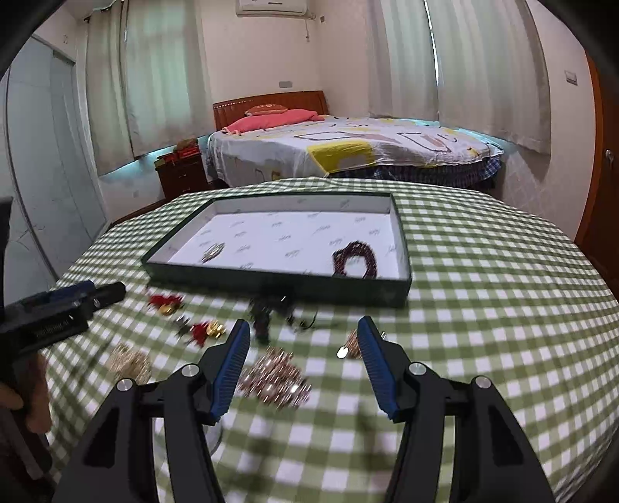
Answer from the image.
Prompt: i need the depth for the tray at <279, 281>
Answer in mm. Tell me briefly.
Response: Its depth is about 223mm.

Prompt: depth check: the spot at <146, 156> vs the spot at <365, 314>, which is farther
Tell me briefly.
Response: I think the spot at <146, 156>.

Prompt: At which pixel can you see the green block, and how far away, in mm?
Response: I'd need a view that shows the green block, and this one doesn't.

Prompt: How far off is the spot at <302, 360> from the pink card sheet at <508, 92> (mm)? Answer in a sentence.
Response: I don't see the pink card sheet anywhere in the frame.

